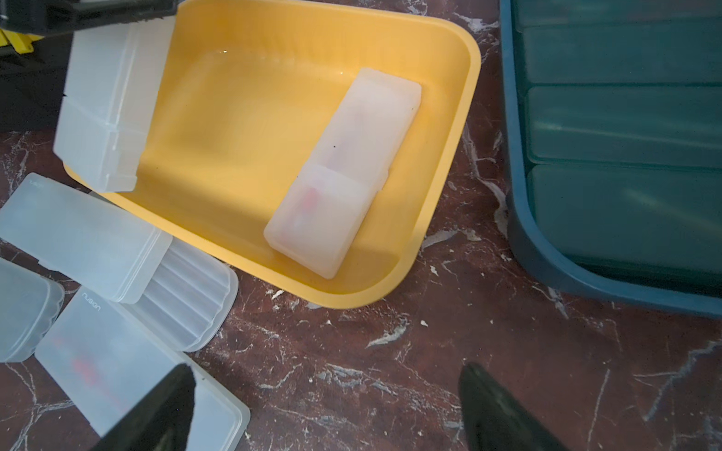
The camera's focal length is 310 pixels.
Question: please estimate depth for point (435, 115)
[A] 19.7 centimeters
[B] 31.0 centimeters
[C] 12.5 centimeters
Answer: [B] 31.0 centimeters

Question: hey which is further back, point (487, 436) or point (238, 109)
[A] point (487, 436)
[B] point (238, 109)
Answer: [B] point (238, 109)

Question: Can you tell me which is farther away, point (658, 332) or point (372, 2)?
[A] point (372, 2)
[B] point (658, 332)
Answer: [A] point (372, 2)

